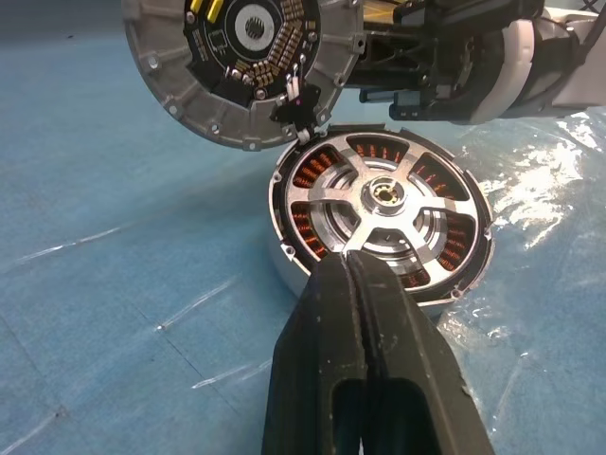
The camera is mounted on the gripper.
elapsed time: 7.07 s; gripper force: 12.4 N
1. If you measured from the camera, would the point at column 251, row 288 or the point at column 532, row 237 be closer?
the point at column 251, row 288
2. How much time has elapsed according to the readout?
The elapsed time is 7.07 s.
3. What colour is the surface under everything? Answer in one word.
Blue
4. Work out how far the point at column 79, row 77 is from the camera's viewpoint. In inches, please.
roughly 11.3in
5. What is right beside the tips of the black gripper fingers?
A round motor with copper windings
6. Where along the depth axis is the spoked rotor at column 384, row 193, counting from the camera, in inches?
roughly 5.9in
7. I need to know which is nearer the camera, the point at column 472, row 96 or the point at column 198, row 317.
the point at column 198, row 317
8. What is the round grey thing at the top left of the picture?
A metal disc with a black circuit board
